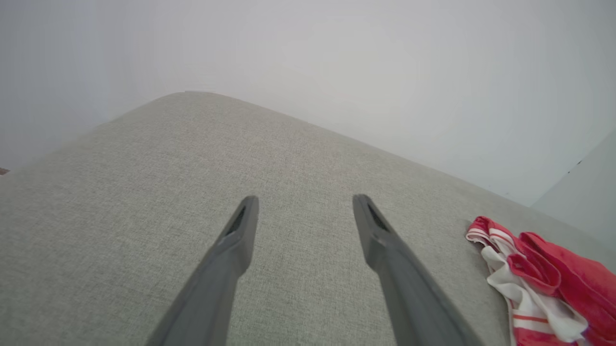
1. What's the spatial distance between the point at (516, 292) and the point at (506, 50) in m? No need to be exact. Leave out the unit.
0.54
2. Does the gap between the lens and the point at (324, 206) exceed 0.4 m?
no
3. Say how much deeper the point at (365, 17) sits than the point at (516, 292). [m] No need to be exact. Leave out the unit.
0.29
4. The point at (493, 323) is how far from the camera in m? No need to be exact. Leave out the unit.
0.22
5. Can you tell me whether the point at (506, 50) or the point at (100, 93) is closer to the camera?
point at (506, 50)
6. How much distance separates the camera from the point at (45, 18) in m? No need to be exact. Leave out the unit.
0.55
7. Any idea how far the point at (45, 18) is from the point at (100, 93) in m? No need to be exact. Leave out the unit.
0.21
